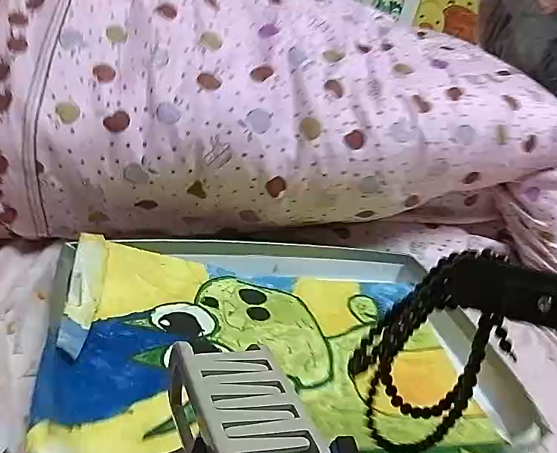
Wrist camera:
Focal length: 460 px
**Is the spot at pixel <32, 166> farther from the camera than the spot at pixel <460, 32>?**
no

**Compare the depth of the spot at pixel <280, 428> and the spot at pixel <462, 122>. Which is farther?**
the spot at pixel <462, 122>

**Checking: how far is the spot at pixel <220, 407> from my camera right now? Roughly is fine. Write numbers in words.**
eleven centimetres

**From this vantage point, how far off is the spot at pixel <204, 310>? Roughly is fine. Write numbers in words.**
thirty-six centimetres

